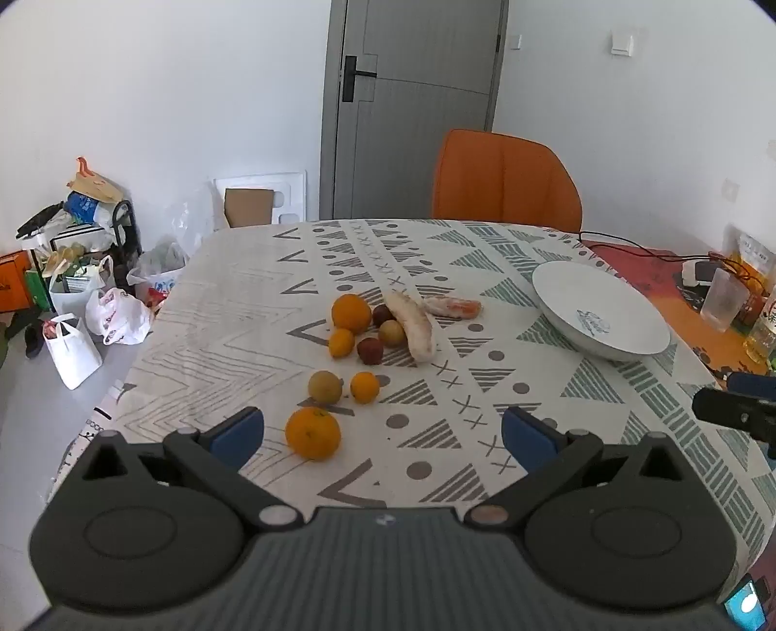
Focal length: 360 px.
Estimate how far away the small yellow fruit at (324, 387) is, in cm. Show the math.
Real span: about 2.7 cm
Edge pixels: (308, 387), (341, 387)
Apparent span = 341 - 308 = 33 px
Distance = focal length * real span / apparent span = 360 * 2.7 / 33 = 29.5 cm
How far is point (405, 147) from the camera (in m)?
1.648
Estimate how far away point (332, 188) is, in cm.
169.2
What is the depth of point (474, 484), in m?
0.237
